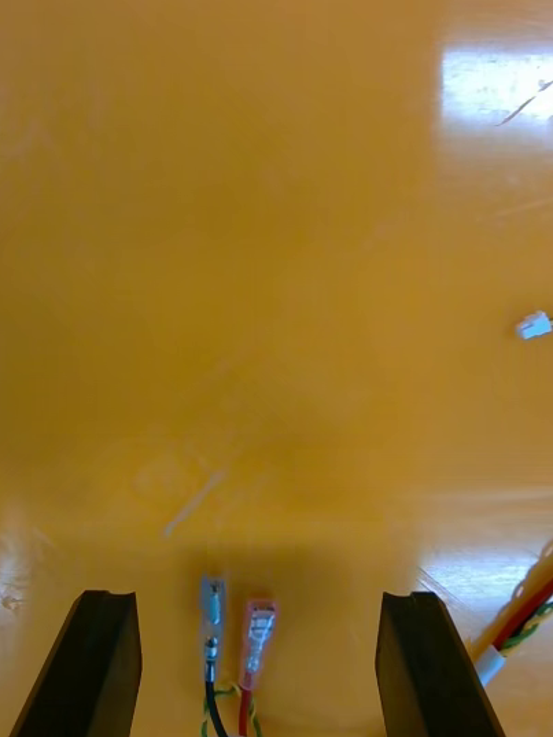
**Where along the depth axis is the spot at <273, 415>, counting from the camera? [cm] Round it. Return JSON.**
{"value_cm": 12}

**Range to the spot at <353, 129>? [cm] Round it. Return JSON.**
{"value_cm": 10}

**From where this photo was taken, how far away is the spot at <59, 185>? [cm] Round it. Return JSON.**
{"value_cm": 10}

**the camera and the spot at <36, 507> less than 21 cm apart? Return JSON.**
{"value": true}

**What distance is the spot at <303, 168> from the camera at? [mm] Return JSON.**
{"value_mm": 102}

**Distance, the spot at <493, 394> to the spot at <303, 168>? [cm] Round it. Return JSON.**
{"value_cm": 6}

